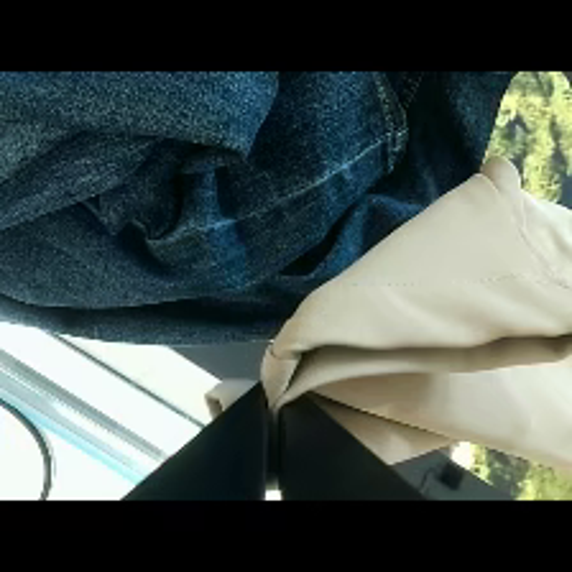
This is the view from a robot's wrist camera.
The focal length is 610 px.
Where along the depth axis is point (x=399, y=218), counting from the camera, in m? 0.304 meters
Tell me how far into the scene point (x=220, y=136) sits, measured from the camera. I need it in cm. 23.4 centimeters
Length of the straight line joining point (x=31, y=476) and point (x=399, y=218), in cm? 28.3 centimeters
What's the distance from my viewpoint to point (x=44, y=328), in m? 0.324 meters
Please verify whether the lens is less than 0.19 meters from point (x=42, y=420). no
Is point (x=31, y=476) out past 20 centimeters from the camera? yes
